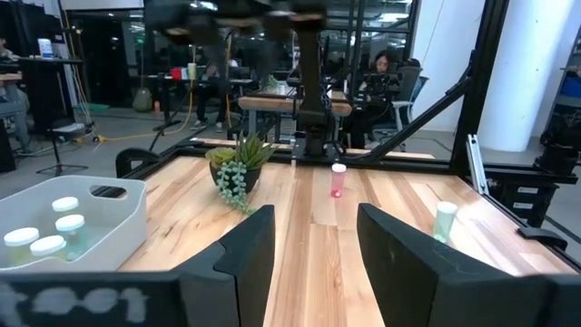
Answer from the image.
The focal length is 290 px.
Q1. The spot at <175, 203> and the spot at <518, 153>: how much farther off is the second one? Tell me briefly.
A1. Approximately 2.99 metres.

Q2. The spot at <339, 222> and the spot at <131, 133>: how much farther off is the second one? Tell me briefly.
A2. Approximately 3.09 metres.

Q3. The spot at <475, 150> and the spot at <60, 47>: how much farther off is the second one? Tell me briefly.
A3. Approximately 2.67 metres.

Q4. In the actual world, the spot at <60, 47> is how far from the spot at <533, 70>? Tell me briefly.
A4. ~5.41 metres

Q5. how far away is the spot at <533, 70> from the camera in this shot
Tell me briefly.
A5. 3.29 metres from the camera.

